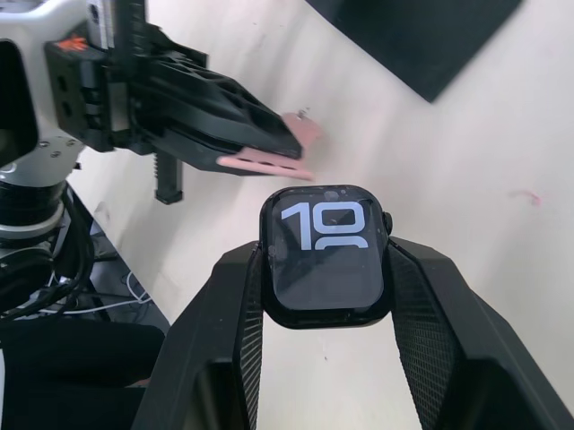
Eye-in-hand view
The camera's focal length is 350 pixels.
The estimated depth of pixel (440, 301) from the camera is 6.5 centimeters.
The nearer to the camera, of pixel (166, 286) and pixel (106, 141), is pixel (106, 141).
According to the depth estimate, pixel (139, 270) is 32.8 centimeters from the camera.
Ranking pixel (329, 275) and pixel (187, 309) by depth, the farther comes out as pixel (329, 275).
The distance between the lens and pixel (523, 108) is 15.2 centimeters.
